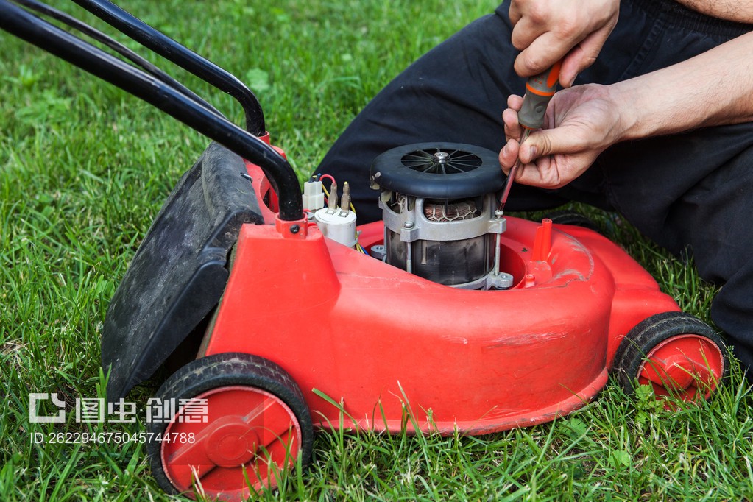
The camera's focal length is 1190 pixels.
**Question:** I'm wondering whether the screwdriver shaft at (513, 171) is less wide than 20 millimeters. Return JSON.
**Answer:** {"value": true}

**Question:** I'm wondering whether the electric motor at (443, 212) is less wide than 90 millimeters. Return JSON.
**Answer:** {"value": false}

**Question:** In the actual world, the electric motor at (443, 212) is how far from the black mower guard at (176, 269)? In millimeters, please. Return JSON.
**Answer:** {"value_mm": 262}

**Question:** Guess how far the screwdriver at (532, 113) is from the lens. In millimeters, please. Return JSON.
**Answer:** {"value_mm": 1137}

